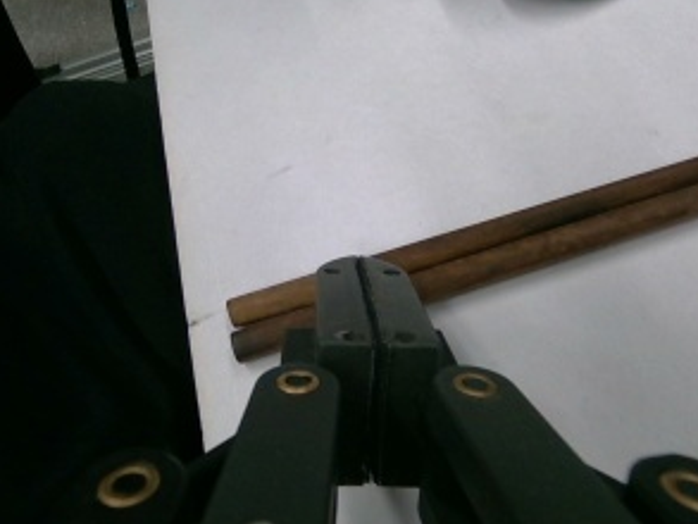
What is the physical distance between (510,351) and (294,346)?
48 millimetres

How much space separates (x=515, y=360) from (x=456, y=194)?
41 mm

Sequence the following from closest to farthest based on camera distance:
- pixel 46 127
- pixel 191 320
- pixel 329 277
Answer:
pixel 329 277 → pixel 191 320 → pixel 46 127

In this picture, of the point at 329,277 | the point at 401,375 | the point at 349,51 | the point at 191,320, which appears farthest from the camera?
the point at 349,51

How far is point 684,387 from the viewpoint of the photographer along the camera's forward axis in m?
0.10

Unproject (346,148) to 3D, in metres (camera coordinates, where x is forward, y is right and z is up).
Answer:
(0.133, -0.001, 0.029)

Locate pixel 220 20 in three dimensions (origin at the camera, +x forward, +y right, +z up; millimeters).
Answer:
(162, -41, 77)

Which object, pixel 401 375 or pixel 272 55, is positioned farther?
pixel 272 55

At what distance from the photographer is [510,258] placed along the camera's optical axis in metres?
0.11

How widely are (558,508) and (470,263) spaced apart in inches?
2.17

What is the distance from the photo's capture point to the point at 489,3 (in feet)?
0.49

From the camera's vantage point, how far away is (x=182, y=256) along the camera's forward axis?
12.4cm

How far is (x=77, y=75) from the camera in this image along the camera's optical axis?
1088 mm

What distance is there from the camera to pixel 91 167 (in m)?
0.23

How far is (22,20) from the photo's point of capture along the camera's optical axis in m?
1.21

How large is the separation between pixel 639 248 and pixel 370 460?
0.247 ft

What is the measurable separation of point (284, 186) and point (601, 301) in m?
0.08

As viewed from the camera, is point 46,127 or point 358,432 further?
point 46,127

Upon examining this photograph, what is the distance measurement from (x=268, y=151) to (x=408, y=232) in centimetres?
4.5

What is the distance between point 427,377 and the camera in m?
0.07

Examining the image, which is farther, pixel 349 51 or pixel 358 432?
pixel 349 51

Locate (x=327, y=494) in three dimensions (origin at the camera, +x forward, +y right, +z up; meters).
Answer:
(0.049, -0.002, -0.022)

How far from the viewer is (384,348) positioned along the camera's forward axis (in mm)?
69
